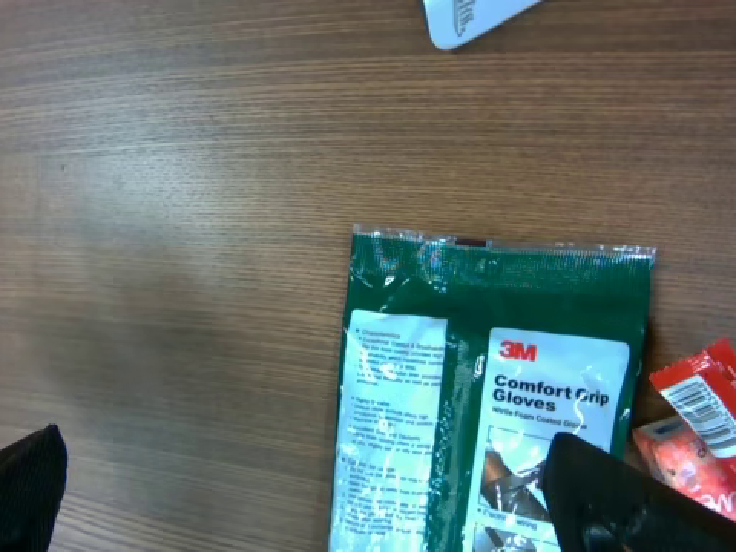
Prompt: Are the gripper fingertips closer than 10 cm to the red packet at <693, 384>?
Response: Nope.

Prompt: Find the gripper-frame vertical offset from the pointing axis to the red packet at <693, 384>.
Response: Down by 5.4 cm.

